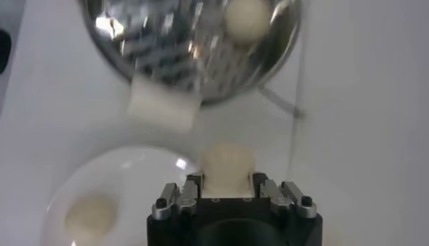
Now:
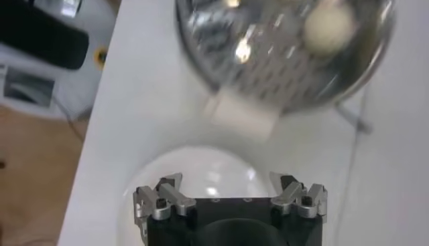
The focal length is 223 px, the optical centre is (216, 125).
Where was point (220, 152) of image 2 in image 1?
[158, 151]
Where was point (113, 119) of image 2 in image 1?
[30, 126]
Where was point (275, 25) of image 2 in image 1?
[196, 14]
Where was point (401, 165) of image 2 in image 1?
[336, 147]
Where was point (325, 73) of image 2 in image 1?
[250, 61]
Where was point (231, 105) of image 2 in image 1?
[146, 97]
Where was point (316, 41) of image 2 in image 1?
[236, 29]
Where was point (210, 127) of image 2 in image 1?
[147, 126]
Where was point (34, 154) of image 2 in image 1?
out of view
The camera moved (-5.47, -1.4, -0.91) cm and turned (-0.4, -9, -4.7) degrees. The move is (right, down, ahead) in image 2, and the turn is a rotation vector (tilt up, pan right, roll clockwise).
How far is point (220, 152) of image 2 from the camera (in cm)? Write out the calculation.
In image 1: (158, 151)
Lens distortion: small
With the camera's turn undone = (158, 151) rotated by (0.4, 9, 4.7) degrees = (192, 145)
Disparity in x = 192 - 220 = -28 px
Pixels from centre = 192 - 216 = -24 px
Depth = (focal length * move right - pixels from centre * move ahead) / disparity = (223 * (-5.47) - (-24) * (-0.91)) / (-28) = (-1219.81 - 21.84) / (-28) = -1241.65 / (-28) = 44.3 cm
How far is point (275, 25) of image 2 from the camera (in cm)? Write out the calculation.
In image 1: (196, 14)
Lens distortion: small
With the camera's turn undone = (196, 14) rotated by (0.4, 9, 4.7) degrees = (240, 12)
Disparity in x = 240 - 275 = -35 px
Pixels from centre = 240 - 216 = 24 px
Depth = (focal length * move right - pixels from centre * move ahead) / disparity = (223 * (-5.47) - 24 * (-0.91)) / (-35) = (-1219.81 - (-21.84)) / (-35) = -1197.97 / (-35) = 34.2 cm
